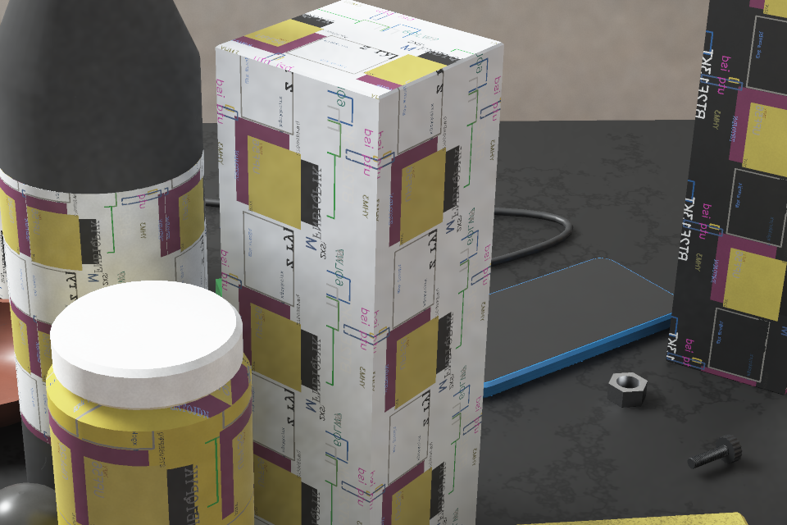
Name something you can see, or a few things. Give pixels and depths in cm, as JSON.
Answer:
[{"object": "nut", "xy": [627, 390], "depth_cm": 72.2}, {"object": "phone", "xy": [568, 321], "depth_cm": 77.7}]

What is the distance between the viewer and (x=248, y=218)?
21.97 inches

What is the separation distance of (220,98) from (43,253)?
9.0 centimetres

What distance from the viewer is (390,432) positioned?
22.34 inches

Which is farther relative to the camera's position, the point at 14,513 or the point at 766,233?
the point at 766,233

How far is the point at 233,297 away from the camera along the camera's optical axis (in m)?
0.578

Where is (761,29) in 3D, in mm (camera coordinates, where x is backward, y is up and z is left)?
(-672, 98, -155)

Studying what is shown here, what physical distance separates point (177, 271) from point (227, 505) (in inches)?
4.00

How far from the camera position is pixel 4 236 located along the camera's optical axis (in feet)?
1.949

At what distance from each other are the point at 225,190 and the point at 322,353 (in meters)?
0.067

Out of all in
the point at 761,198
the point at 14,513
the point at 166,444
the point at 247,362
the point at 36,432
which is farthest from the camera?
the point at 761,198

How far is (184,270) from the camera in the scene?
0.594 m

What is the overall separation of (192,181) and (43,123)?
61 millimetres

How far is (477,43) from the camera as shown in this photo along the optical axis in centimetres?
54.5

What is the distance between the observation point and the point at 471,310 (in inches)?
23.09

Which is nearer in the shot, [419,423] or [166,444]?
[166,444]

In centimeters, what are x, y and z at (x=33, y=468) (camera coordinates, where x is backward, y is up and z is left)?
(-63.3, -8.2, 14.3)

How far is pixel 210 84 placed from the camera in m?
1.148
